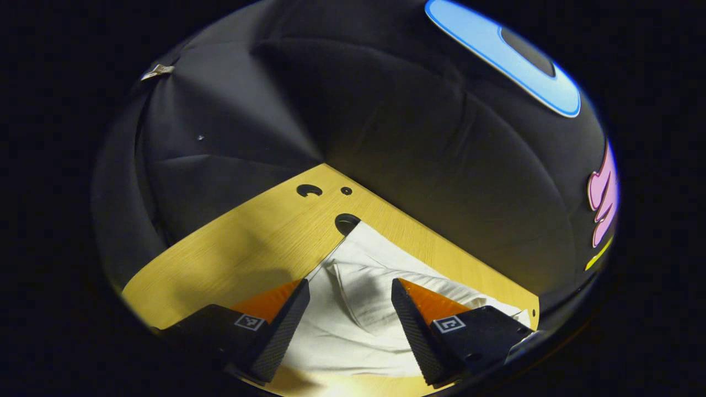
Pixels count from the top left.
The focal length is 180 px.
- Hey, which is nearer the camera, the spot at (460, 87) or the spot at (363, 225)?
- The spot at (460, 87)
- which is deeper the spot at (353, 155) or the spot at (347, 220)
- The spot at (353, 155)
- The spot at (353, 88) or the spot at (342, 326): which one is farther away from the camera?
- The spot at (353, 88)
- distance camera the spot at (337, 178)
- 0.392 meters
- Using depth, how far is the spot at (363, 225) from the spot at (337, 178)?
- 0.154 meters
